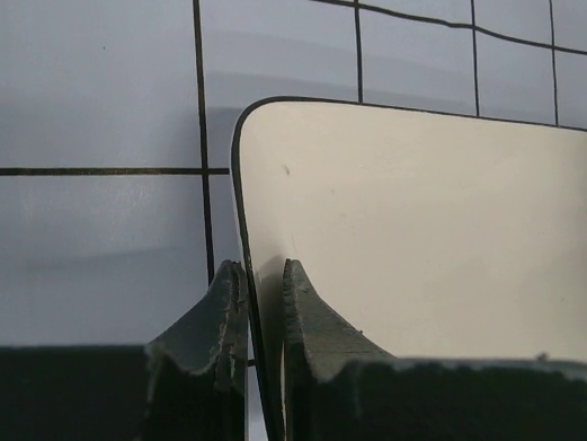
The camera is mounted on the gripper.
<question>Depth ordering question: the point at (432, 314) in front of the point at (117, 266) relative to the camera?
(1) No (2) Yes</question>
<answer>(1) No</answer>
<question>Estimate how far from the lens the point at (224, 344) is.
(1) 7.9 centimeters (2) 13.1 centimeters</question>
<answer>(1) 7.9 centimeters</answer>
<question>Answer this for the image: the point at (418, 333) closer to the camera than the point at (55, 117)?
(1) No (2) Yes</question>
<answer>(1) No</answer>
